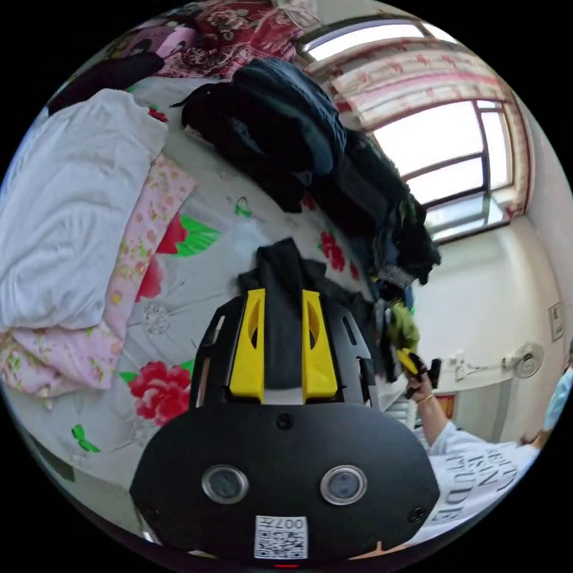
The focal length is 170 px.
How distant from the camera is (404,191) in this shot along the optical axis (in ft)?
1.41

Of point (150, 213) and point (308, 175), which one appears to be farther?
point (308, 175)

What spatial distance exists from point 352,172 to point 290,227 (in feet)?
0.79

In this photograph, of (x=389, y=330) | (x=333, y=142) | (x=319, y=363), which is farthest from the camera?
(x=389, y=330)

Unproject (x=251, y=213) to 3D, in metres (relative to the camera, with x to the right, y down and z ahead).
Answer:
(-0.071, -0.150, 0.303)

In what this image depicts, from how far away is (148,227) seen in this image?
0.15 metres

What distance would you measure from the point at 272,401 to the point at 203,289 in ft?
0.68

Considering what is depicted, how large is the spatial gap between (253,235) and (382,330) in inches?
29.77

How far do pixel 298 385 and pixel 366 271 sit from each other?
592 mm

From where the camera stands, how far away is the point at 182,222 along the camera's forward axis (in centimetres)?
19.8

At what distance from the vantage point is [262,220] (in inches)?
12.63

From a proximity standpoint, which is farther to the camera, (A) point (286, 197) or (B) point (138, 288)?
(A) point (286, 197)

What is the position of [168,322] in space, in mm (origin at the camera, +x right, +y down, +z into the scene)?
(-140, 37, 166)

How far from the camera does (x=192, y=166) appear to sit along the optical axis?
0.717 ft

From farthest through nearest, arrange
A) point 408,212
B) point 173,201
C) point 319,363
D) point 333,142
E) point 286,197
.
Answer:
point 408,212 > point 286,197 > point 333,142 > point 173,201 > point 319,363

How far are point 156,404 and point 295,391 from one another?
23.2cm

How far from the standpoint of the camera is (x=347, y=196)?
0.43m

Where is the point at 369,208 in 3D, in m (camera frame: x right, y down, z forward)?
(0.262, -0.262, 0.464)

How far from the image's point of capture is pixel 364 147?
12.45 inches

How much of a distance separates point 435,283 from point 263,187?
8.073 ft

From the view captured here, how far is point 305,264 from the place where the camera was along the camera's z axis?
1.243ft

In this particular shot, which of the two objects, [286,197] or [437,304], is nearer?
[286,197]

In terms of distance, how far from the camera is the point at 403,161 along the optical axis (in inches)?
51.32
